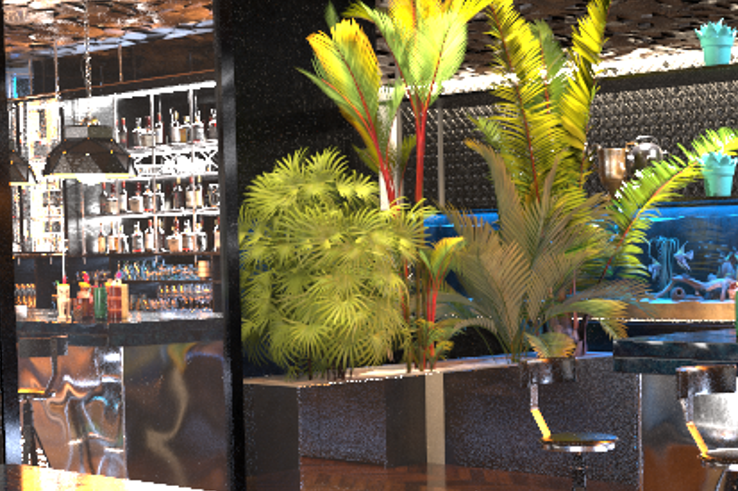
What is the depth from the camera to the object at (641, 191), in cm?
1059.3
